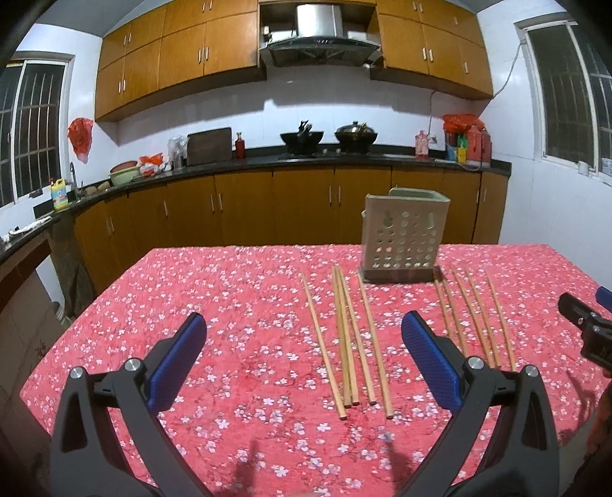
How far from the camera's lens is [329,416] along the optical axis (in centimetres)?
17.2

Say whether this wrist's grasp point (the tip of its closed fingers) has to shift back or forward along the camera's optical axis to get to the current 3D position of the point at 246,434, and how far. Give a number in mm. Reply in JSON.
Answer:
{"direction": "forward", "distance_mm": 23}

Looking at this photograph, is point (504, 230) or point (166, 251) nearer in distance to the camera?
point (166, 251)

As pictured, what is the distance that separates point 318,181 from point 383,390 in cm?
134.4

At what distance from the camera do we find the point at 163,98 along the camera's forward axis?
1.471 m

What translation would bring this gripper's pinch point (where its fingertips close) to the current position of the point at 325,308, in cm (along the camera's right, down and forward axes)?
(2.8, 4.8, 19.1)

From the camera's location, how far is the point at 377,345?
9.59 inches

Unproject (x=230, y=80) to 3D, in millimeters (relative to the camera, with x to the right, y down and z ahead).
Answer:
(-600, -1358, 1462)

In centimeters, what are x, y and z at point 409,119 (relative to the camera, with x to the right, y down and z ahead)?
(93.3, -117.1, 172.8)

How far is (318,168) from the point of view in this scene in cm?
138.1

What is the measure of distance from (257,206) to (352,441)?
1432mm

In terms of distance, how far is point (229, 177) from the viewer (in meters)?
1.379

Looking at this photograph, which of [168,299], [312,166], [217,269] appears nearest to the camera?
[168,299]

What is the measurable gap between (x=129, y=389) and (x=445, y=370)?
0.109m

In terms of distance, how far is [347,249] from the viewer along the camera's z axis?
492 mm

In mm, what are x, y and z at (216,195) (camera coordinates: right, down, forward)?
(-573, -352, 1422)

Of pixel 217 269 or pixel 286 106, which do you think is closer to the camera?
pixel 217 269

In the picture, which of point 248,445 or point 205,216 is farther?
point 205,216

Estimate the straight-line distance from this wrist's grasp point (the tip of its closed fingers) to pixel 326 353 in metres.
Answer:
0.140

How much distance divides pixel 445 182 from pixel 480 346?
1.543 meters

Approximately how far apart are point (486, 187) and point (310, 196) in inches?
55.89

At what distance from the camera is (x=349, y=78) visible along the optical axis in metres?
1.597

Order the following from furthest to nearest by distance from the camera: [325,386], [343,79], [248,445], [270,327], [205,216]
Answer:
[343,79] > [205,216] > [270,327] > [325,386] > [248,445]

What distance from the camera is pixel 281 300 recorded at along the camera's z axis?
1.126 ft

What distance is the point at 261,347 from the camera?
0.840 feet

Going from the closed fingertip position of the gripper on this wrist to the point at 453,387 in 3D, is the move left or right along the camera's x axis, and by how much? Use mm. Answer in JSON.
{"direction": "right", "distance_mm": 51}

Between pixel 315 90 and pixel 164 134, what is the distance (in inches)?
56.15
